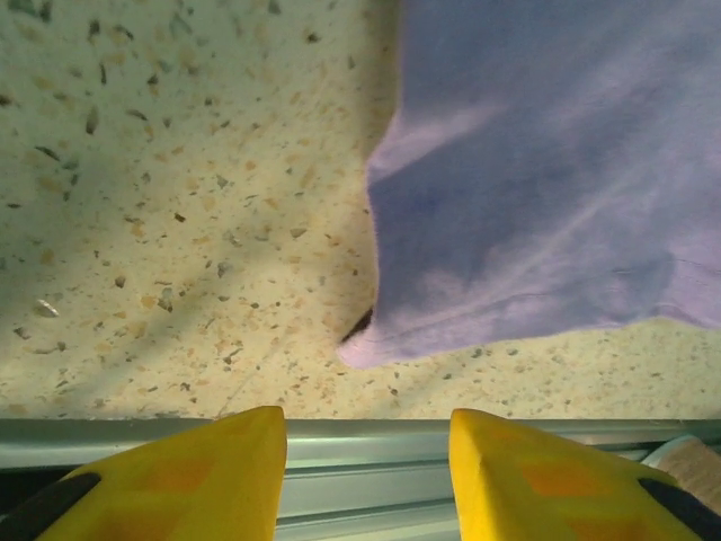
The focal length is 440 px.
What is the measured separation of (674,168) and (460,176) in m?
0.08

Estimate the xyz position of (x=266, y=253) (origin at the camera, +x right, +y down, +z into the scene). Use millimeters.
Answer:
(-22, -4, 101)

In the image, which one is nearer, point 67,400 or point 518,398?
point 67,400

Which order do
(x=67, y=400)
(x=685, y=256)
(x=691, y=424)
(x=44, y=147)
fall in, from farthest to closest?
(x=691, y=424) > (x=685, y=256) > (x=67, y=400) > (x=44, y=147)

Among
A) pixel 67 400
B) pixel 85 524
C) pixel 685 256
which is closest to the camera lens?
pixel 85 524

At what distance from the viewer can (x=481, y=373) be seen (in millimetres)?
157

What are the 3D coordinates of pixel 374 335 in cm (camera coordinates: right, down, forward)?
(0.4, 1.8, 12.4)

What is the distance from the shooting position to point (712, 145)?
13.6 cm

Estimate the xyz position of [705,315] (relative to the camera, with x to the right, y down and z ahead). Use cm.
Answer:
(13.7, 1.8, 17.1)

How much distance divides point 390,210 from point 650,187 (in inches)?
3.60

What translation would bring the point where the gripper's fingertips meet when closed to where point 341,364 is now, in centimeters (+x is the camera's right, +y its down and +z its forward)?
(-0.7, -0.6, 3.6)

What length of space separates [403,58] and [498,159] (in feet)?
0.12

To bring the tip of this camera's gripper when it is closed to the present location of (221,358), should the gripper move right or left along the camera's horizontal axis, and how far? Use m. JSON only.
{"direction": "left", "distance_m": 0.037}

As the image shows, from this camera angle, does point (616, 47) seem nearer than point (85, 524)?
No

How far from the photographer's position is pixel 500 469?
6.5cm

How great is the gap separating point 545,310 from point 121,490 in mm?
127

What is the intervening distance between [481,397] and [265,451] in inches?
4.30

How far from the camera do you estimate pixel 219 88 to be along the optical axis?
0.262ft

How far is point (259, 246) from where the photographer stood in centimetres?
9.9

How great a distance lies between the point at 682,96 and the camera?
121mm

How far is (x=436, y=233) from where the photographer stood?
112mm

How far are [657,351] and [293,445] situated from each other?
168 millimetres

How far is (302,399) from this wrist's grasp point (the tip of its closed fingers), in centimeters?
4.2

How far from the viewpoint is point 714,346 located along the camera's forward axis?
8.53 inches

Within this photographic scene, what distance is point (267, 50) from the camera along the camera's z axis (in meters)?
0.08

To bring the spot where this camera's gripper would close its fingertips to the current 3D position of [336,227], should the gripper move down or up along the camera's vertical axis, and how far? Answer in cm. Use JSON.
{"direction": "up", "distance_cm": 4.4}

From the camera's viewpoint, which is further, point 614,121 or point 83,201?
point 614,121
